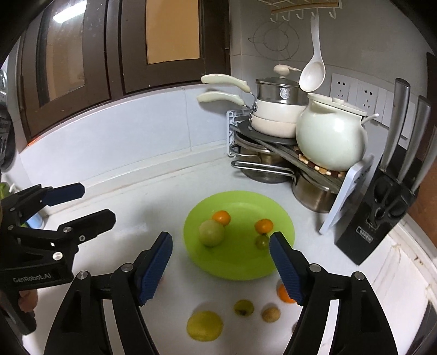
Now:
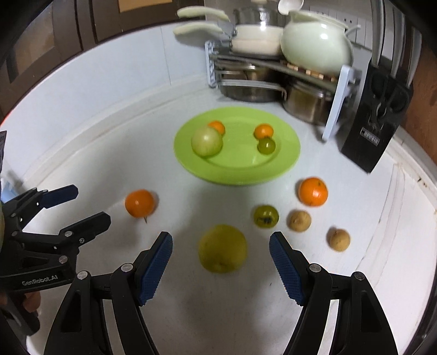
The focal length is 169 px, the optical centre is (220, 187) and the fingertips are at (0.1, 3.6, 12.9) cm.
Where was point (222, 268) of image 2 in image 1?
[203, 338]
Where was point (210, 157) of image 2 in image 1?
[212, 247]
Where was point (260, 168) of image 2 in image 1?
[252, 264]
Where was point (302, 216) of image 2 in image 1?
[272, 312]
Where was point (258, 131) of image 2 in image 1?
[259, 225]
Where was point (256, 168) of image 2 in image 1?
[248, 264]
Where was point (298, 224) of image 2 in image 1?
[268, 318]
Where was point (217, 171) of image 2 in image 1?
[215, 262]
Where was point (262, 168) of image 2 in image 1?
[254, 264]
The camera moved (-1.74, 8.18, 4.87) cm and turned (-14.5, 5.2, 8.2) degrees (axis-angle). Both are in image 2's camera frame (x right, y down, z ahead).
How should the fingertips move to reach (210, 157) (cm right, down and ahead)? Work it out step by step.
Same point in image 1: (212, 247)
Lens distortion: too large to triangulate
Depth by eye ≈ 26.8 cm
Right of the camera = (x − centre x) × depth / focal length = (210 − 220) × 26.8 / 169 = -1.6 cm
Down from the camera = (y − centre y) × depth / focal length = (157 − 187) × 26.8 / 169 = -4.8 cm
Offset = (right, down, depth) − fingertips = (-1.6, -4.8, 26.8) − (0.1, 3.6, 12.9) = (-1.7, -8.4, 13.9) cm
If I closed now, would that point be between the fingertips? no
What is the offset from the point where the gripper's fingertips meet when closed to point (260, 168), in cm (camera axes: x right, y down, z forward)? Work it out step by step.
Same point in image 1: (252, 264)
Lens distortion: too large to triangulate
Depth by eye ≈ 24.0 cm
Right of the camera = (x − centre x) × depth / focal length = (260 − 220) × 24.0 / 169 = 5.7 cm
Down from the camera = (y − centre y) × depth / focal length = (168 − 187) × 24.0 / 169 = -2.7 cm
Offset = (right, down, depth) − fingertips = (5.7, -2.7, 24.0) − (0.1, 3.6, 12.9) = (5.6, -6.3, 11.1) cm
If I closed now, would that point be between the fingertips? no
